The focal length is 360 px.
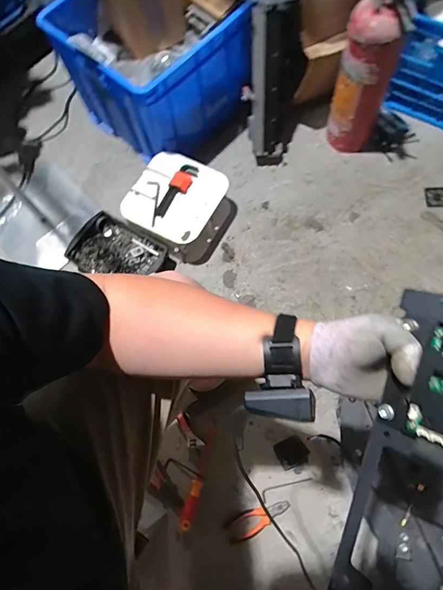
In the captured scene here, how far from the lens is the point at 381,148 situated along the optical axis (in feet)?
3.669

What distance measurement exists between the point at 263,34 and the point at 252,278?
61.4 cm

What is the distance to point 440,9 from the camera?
103.9cm

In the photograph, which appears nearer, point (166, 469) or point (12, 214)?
point (166, 469)

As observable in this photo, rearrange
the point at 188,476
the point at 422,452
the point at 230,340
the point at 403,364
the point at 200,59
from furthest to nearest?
the point at 200,59
the point at 188,476
the point at 422,452
the point at 230,340
the point at 403,364

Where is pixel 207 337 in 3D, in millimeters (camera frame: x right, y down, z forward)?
(-13, 42, 355)

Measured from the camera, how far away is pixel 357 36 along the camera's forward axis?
0.873 m

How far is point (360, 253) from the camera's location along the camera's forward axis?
102.0 cm

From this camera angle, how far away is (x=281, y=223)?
1080 mm

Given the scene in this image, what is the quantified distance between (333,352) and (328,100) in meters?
1.066

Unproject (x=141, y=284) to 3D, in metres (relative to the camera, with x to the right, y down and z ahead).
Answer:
(-0.081, -0.010, 0.379)

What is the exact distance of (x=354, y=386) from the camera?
0.343 meters

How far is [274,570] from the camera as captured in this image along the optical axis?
76.1 centimetres

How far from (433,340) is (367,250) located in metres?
0.786

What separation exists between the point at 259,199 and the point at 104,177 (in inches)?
19.73

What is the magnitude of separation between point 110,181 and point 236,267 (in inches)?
19.69

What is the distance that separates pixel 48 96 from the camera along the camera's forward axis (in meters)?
1.329

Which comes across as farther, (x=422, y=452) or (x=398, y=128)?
(x=398, y=128)

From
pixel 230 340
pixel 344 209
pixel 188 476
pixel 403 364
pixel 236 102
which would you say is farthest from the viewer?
pixel 236 102

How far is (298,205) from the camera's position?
3.580ft

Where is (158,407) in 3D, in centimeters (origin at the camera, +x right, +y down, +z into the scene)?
(-7.8, 13.9, 44.2)

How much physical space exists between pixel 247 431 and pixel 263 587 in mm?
335

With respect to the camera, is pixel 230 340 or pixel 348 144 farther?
pixel 348 144
